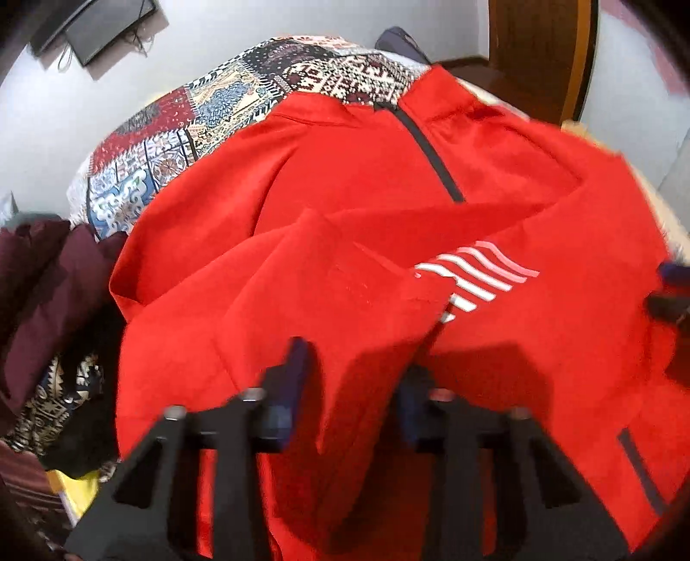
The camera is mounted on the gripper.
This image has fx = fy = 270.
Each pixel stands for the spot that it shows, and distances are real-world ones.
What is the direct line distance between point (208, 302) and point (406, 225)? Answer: 13.3 cm
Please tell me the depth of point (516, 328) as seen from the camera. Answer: 11.8 cm
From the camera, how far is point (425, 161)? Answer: 18.7 cm
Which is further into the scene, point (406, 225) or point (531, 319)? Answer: Point (406, 225)
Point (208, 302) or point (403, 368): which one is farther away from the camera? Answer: Point (208, 302)
